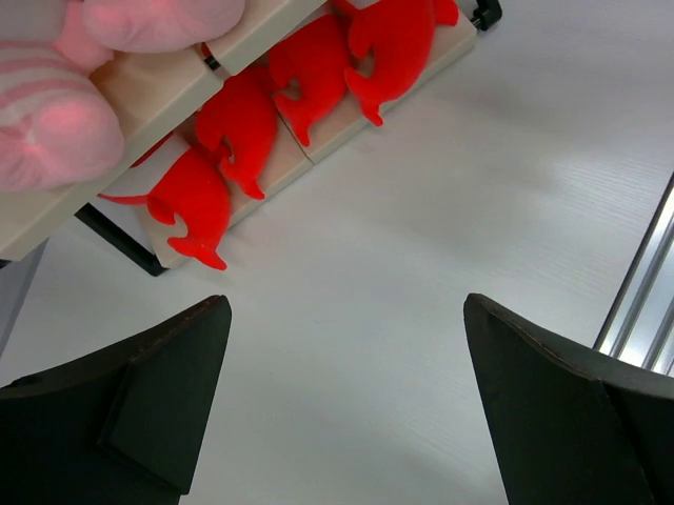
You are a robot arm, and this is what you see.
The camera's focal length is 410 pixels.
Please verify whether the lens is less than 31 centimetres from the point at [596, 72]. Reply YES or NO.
NO.

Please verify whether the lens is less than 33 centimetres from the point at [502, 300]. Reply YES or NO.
NO.

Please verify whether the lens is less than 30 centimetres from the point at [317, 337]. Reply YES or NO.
NO.

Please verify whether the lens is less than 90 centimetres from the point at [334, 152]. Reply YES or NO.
YES.

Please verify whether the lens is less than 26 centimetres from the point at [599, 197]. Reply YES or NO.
NO.

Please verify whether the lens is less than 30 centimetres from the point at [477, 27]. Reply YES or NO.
NO.

